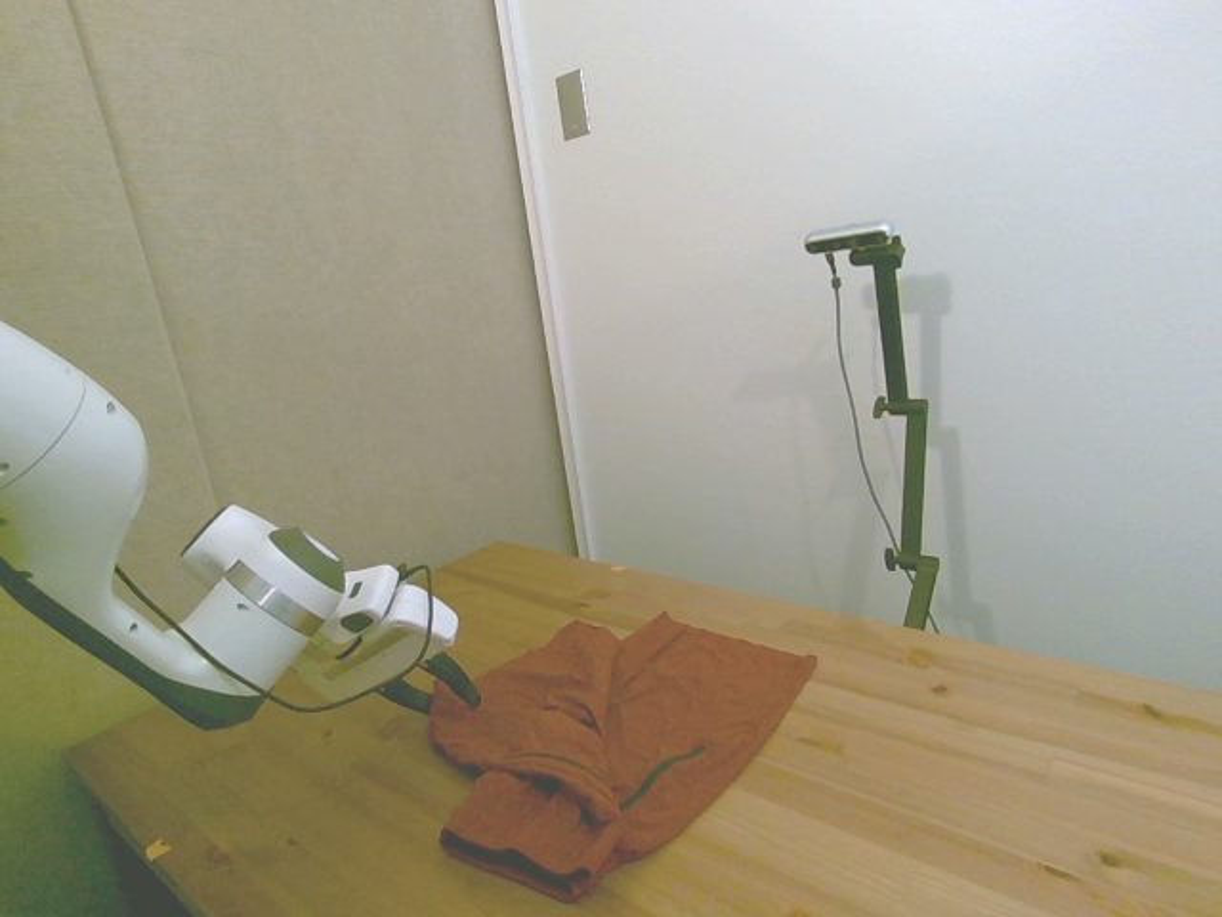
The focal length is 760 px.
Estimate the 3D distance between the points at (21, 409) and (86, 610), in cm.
16.6
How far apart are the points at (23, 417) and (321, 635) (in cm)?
37.4
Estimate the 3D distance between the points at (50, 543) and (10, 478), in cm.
6.1
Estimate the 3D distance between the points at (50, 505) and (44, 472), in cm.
2.5
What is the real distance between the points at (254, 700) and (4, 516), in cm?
25.9
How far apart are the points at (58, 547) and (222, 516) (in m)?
0.217
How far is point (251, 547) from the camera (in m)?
0.675
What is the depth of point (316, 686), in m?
0.849
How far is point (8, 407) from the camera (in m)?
0.442
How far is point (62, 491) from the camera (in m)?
0.482
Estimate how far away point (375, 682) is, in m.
0.838
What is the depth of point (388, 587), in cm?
76.8
